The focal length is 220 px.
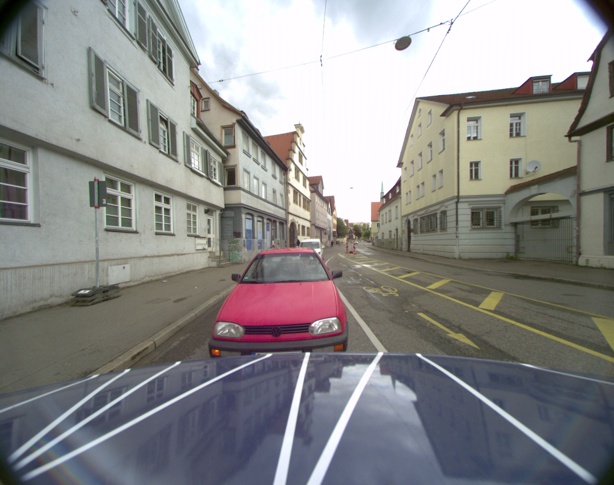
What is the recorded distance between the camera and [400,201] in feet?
92.1

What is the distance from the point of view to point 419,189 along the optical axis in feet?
72.9

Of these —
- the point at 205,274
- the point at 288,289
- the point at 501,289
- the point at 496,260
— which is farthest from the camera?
the point at 496,260

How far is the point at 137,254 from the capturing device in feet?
23.8

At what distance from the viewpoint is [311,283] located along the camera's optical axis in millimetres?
4193

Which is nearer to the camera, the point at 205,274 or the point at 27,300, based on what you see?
the point at 27,300

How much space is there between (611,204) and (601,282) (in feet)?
15.2

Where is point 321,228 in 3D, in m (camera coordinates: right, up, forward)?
(2.68, 3.31, 43.23)

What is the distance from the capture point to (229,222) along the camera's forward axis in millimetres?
14373

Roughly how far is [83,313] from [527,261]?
21.0 meters

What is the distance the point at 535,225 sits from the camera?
13.4 meters

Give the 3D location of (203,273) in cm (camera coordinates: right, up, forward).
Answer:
(-523, -140, 1075)

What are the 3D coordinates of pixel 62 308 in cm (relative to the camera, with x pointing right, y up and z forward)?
(-563, -147, 494)

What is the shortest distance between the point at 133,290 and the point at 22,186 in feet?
11.9

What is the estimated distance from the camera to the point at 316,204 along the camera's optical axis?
38121 millimetres

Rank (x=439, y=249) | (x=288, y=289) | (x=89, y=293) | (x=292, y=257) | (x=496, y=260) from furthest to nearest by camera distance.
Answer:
(x=439, y=249) > (x=496, y=260) > (x=89, y=293) > (x=292, y=257) > (x=288, y=289)

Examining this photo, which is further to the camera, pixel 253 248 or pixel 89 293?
pixel 253 248

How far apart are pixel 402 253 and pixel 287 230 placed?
1306cm

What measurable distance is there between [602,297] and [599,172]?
766cm

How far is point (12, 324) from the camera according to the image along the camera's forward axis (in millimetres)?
4119

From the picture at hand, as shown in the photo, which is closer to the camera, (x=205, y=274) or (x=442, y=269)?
(x=205, y=274)

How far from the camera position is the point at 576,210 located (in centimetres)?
1071

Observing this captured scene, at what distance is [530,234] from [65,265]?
23.4m
